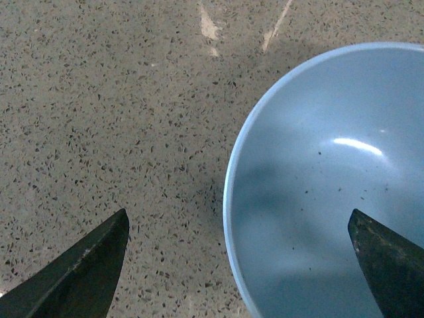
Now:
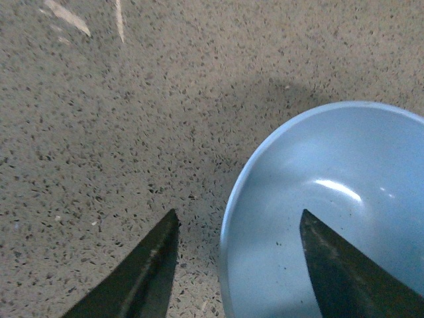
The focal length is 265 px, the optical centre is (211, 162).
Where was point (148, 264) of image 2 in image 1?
on the gripper
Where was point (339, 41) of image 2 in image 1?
out of view
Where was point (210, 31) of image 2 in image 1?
out of view
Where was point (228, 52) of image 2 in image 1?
out of view
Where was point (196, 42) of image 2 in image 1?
out of view
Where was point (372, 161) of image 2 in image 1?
out of view
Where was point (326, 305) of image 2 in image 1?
on the gripper
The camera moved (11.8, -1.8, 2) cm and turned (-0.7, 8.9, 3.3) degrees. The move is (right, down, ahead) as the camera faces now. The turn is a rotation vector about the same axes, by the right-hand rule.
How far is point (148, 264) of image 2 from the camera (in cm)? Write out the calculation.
Match in image 1: it moves with the camera, so can't triangulate
Depth ≈ 7.1 cm
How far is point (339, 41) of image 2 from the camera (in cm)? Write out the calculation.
Match in image 1: out of view, so can't triangulate
Depth ≈ 18.9 cm
